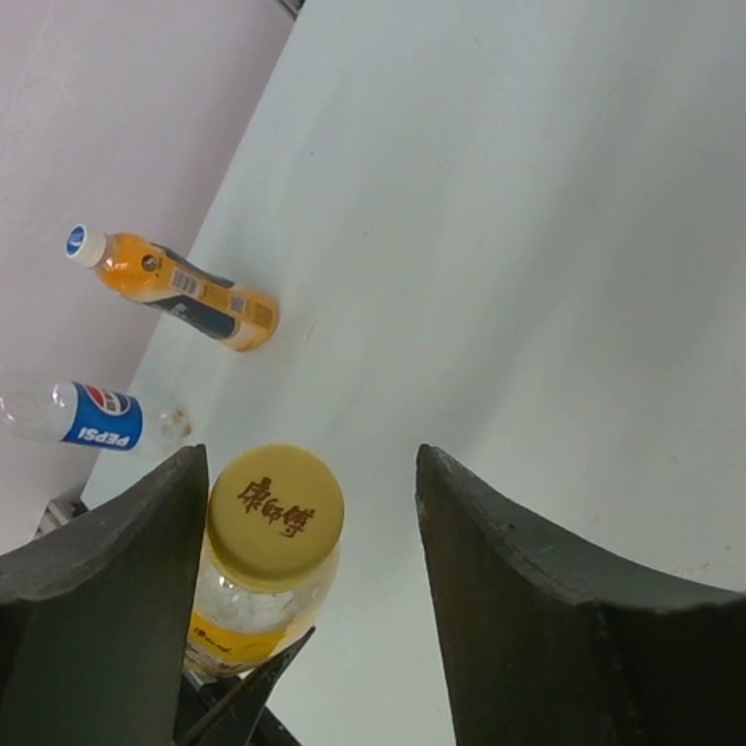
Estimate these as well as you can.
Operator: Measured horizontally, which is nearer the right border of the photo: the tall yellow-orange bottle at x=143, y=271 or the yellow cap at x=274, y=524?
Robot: the yellow cap
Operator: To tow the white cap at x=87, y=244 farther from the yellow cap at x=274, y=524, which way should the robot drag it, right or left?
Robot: left
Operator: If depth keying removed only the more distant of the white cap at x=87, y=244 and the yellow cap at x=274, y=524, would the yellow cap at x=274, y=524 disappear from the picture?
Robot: no
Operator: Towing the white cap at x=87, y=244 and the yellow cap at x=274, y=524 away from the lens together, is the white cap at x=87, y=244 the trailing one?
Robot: no
